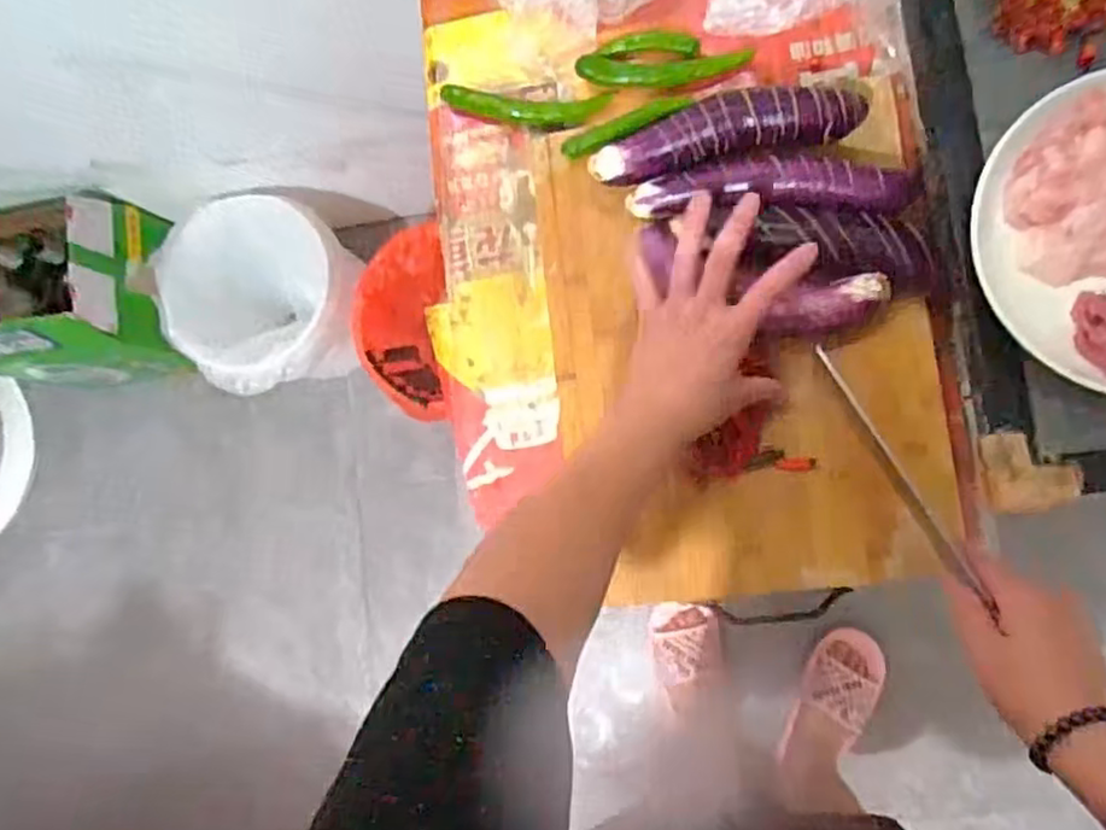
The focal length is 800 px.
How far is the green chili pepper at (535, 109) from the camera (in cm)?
68.6
